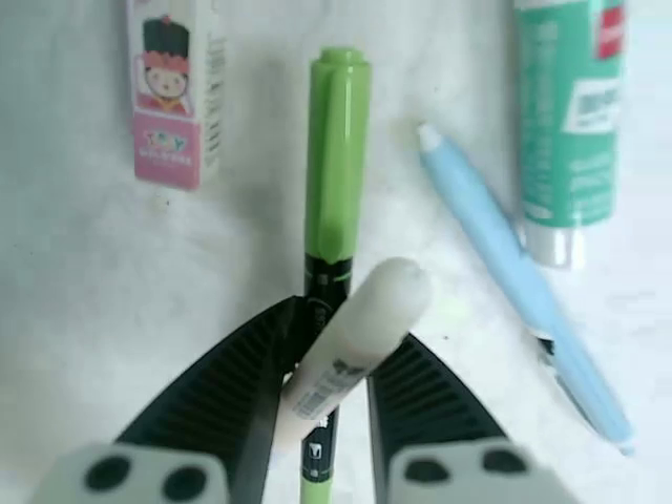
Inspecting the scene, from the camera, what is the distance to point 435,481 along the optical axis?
7.4 centimetres

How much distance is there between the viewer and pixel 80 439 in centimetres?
19.4

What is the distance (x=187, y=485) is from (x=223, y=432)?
0.015m

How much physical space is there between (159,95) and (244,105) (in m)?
0.020

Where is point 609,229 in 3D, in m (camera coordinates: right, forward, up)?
(0.071, 0.129, 0.006)

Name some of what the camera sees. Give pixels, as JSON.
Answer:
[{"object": "white pen", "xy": [383, 295]}]

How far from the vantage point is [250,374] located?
0.101m

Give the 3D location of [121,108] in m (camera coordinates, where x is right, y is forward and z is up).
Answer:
(-0.058, 0.122, 0.037)

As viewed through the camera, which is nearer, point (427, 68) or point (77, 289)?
point (427, 68)

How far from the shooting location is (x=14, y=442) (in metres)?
0.198

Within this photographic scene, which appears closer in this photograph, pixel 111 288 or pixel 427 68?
pixel 427 68

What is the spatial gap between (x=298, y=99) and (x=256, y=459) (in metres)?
0.082

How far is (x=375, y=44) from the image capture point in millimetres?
109

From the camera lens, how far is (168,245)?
0.143 metres

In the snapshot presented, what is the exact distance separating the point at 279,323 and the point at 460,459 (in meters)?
0.055

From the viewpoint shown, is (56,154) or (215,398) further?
(56,154)

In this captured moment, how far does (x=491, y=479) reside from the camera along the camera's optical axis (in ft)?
0.244

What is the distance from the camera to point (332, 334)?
10.2 cm
